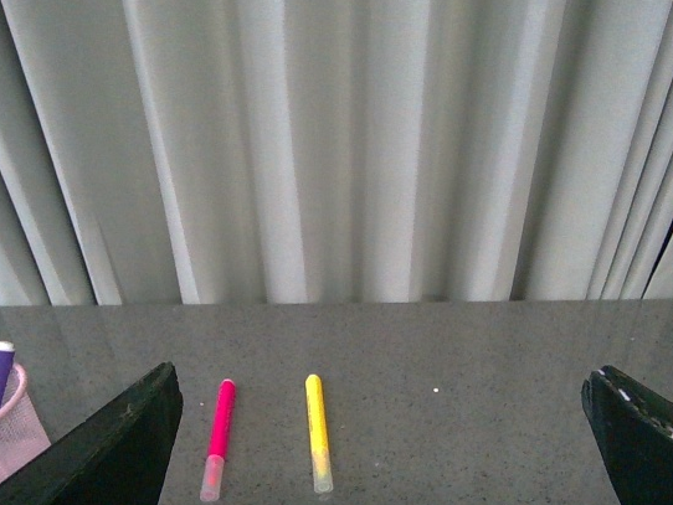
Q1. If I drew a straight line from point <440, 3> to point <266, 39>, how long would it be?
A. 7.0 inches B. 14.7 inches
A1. A

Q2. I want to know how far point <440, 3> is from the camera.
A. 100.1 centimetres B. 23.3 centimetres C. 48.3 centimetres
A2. C

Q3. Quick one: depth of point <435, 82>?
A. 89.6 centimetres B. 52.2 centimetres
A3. B

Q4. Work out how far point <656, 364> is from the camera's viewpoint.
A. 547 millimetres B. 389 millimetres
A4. A

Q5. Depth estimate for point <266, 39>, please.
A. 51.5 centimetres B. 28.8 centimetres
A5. A

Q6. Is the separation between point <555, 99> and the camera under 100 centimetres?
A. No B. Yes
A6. B

